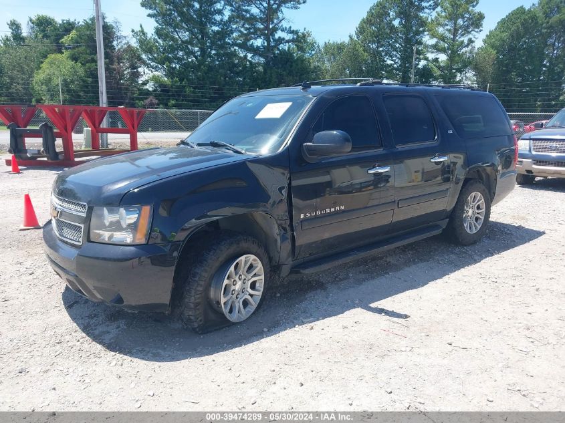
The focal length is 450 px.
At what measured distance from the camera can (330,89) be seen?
4.37 meters

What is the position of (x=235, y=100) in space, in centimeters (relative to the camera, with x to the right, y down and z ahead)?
(-54, -125, 512)

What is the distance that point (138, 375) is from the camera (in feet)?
9.98

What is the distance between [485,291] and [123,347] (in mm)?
3385

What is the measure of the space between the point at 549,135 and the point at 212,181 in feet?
29.9

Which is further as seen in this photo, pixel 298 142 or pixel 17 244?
pixel 17 244

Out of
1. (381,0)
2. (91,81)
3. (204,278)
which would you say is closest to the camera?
(204,278)

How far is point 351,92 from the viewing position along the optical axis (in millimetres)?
4523

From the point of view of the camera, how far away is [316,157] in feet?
13.0

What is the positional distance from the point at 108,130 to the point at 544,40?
177 feet

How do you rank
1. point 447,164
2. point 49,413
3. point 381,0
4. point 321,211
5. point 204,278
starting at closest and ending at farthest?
point 49,413 < point 204,278 < point 321,211 < point 447,164 < point 381,0

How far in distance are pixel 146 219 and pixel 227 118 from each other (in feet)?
6.30

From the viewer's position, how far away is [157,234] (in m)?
3.15

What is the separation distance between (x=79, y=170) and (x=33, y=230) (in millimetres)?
2882

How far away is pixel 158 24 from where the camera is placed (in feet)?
136

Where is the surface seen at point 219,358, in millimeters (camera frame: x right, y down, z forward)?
(-449, 1050, 3242)

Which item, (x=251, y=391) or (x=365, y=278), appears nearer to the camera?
(x=251, y=391)

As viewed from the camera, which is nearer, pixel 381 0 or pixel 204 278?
pixel 204 278

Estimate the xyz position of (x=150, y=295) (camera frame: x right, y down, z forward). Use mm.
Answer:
(-934, 590, 3203)

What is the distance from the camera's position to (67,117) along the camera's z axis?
12.4m

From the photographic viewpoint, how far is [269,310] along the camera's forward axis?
4.03 metres

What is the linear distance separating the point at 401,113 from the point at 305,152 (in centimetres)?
162

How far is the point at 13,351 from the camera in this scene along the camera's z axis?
3.29 metres
